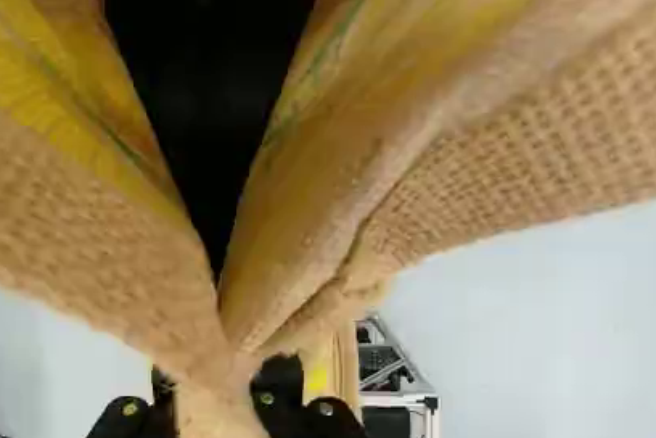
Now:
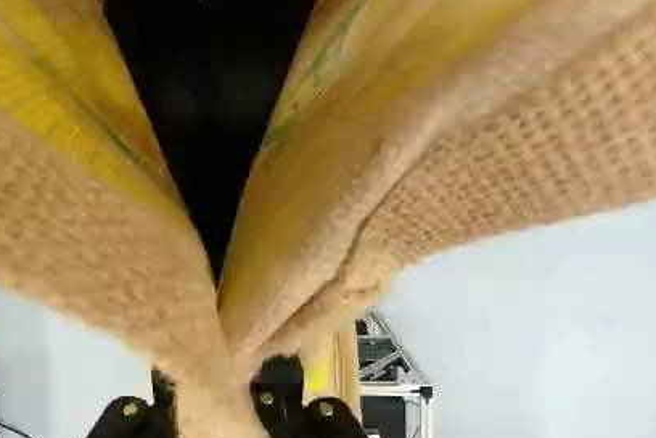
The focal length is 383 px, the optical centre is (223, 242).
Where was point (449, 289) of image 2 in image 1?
[451, 295]
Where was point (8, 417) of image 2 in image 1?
[4, 427]
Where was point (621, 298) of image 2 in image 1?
[626, 304]
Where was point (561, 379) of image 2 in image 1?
[566, 386]
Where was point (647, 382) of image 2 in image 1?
[652, 389]
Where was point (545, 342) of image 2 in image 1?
[550, 348]
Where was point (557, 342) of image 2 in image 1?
[561, 348]
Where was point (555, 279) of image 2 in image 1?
[559, 285]
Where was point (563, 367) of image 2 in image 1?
[568, 375]
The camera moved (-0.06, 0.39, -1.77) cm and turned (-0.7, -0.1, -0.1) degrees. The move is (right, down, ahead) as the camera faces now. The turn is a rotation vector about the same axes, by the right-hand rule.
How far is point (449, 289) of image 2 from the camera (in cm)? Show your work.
Match in image 1: (451, 295)
Lens distortion: small
With the camera's turn undone = (451, 295) rotated by (0.7, 0.1, 0.1) degrees = (451, 291)
Parallax in x = 451 - 449 = 2 px, too small to triangulate
Depth ≈ 122.2 cm
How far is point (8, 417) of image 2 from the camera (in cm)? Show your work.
Match in image 1: (4, 427)
Lens distortion: small
With the camera's turn undone = (4, 427) rotated by (0.7, 0.1, 0.1) degrees = (6, 421)
Parallax in y = 421 - 417 = 4 px, too small to triangulate
Depth ≈ 158.9 cm
